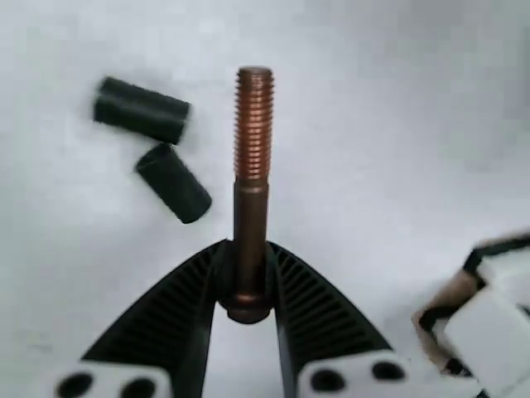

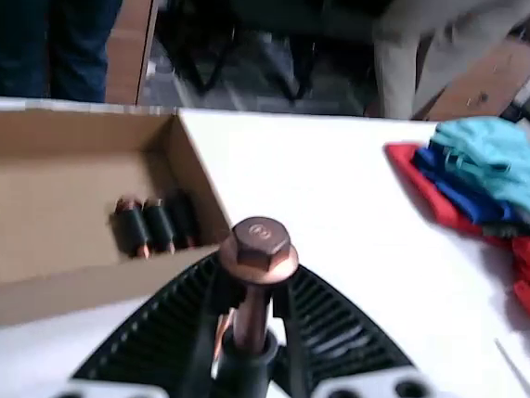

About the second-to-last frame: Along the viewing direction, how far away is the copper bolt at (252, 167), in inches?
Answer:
4.3
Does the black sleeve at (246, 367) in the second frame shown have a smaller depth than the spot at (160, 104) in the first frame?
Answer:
yes
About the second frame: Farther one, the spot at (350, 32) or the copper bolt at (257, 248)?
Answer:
spot at (350, 32)
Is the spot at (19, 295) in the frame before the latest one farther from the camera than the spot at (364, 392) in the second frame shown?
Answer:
yes
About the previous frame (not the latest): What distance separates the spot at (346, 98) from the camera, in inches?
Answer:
6.6
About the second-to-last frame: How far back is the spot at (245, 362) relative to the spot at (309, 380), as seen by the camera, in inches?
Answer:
6.7
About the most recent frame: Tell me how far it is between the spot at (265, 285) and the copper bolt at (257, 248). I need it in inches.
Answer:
0.4
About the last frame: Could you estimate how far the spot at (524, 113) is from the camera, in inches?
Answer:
94.4
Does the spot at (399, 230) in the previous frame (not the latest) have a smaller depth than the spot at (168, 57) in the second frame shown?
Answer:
yes
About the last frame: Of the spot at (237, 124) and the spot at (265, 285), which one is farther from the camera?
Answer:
spot at (237, 124)
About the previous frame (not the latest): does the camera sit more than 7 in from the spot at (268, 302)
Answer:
no
